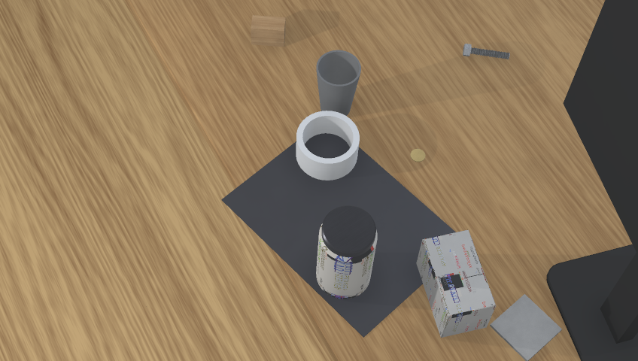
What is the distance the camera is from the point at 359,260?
1.375 m

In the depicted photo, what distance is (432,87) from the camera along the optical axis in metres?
1.677

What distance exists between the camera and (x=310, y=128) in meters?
1.594

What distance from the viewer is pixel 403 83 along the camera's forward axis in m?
1.679

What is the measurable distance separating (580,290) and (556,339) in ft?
0.270

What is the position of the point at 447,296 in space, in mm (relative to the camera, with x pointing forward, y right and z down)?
(1404, 172, 156)

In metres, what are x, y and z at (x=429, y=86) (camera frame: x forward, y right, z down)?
(1.677, 0.177, -0.150)

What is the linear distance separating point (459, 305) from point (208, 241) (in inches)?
39.43

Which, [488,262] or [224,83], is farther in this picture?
[224,83]

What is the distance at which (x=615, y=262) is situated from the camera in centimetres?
151.5

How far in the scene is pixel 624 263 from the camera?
4.970 feet

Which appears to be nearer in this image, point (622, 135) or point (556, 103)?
point (622, 135)

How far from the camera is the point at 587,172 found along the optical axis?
160.4 centimetres

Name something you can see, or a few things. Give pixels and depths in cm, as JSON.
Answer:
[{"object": "box", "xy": [455, 283], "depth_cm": 141.4}]

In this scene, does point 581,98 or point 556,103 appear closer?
point 581,98

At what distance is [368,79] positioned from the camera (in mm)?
1681

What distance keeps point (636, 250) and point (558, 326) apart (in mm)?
163

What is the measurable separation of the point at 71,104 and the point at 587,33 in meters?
1.266
